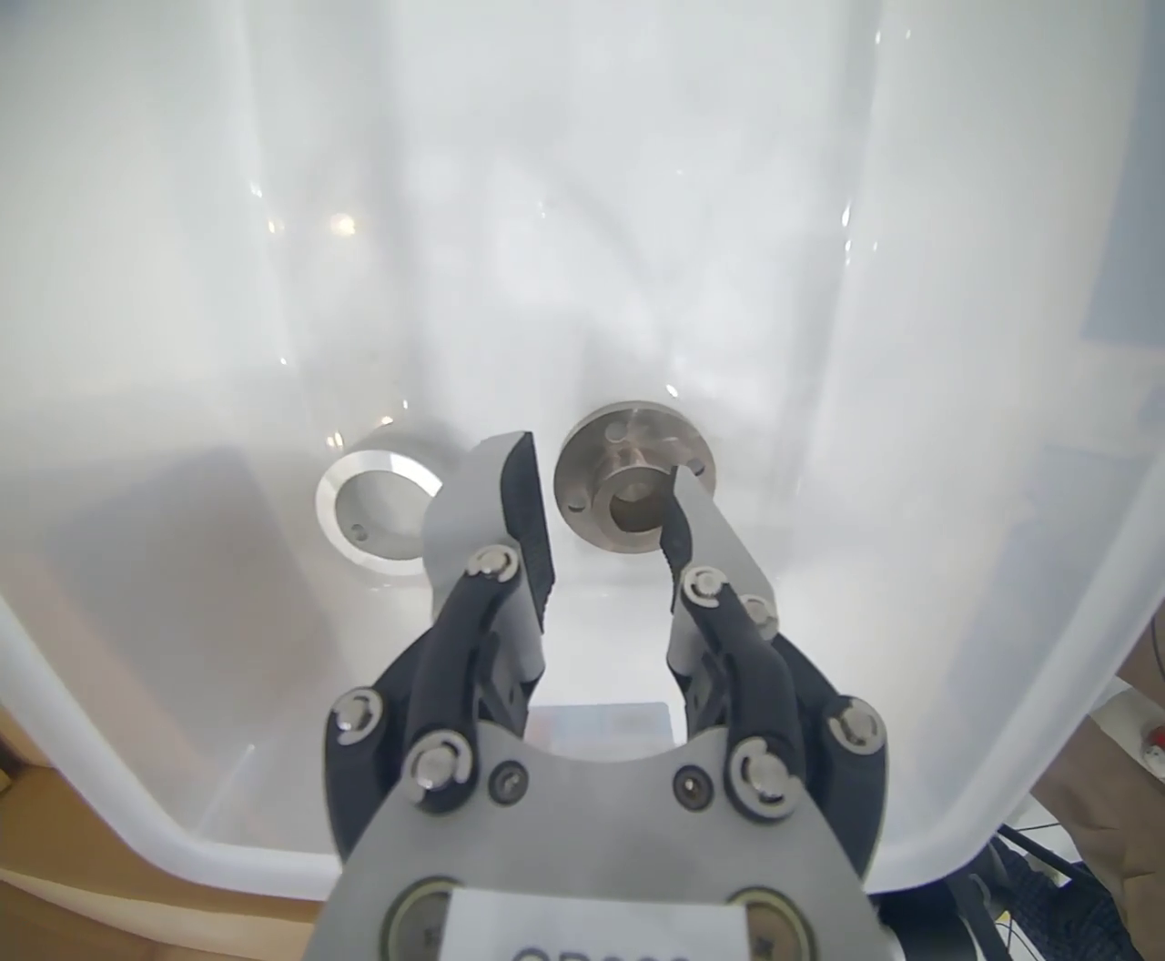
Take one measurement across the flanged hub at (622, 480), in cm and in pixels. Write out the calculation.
Physical size ≈ 5.1 cm
Endpoints: (571, 529), (687, 420)
Apparent size = √((687 − 571)² + (529 − 420)²) = 159 px
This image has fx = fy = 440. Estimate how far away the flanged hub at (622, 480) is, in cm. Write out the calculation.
Depth = focal length × physical size / apparent size = 440 × 5.1 / 159 = 14.1 cm
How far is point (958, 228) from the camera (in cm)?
12.0
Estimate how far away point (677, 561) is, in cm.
10.7
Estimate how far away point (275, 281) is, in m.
0.125
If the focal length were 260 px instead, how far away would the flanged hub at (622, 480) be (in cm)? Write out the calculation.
Depth = focal length × physical size / apparent size = 260 × 5.1 / 159 = 8.3 cm
